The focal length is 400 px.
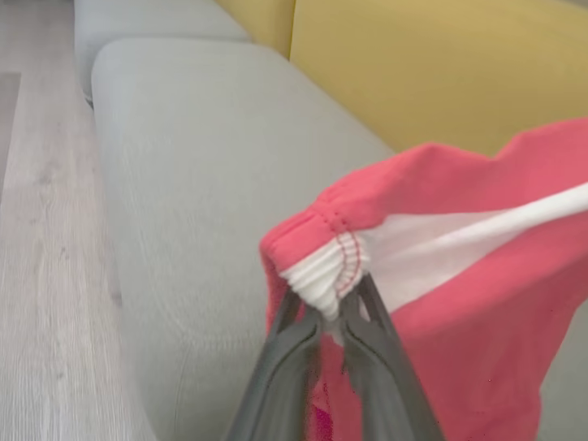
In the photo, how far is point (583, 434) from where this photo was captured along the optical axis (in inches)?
13.39

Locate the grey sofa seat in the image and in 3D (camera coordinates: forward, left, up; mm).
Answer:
(200, 146), at (716, 163, 129)

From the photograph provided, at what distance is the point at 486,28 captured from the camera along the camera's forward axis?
27.05 inches

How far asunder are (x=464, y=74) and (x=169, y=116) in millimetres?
569

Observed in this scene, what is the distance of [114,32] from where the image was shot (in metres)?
1.254

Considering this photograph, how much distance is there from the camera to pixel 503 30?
0.660m

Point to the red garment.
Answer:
[500,267]

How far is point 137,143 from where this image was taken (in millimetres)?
737

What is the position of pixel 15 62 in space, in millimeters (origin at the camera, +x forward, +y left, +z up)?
(1878, 1250, 714)

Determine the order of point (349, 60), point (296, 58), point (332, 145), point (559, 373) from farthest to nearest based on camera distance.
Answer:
point (296, 58) → point (349, 60) → point (332, 145) → point (559, 373)

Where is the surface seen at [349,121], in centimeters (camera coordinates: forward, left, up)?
(91.9, -12.9, 22.9)

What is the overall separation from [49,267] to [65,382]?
0.316m

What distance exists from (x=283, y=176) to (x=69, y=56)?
188.3 cm

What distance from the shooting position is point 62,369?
0.748 meters

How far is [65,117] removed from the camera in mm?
1519

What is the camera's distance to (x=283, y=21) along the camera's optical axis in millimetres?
1384

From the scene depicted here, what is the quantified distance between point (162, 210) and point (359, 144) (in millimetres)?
419

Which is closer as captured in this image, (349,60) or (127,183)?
(127,183)

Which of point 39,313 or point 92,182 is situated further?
point 92,182
